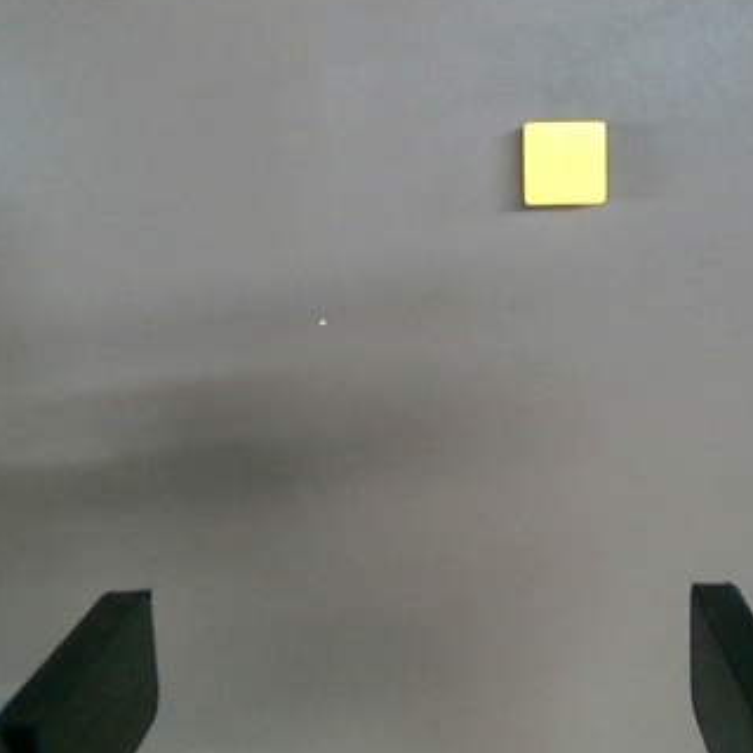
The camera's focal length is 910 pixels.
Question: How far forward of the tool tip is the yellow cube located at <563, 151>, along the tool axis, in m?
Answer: 0.403 meters

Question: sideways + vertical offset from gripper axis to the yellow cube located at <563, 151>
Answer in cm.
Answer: 6.3 centimeters right, 8.7 centimeters up

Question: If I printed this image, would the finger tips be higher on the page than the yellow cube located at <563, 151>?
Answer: no

